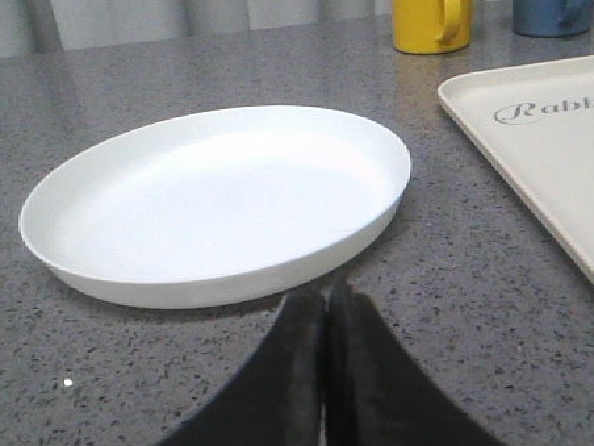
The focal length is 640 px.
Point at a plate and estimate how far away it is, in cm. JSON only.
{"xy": [217, 203], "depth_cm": 33.6}
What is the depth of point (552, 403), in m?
0.194
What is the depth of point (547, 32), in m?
0.562
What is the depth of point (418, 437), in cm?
7.3
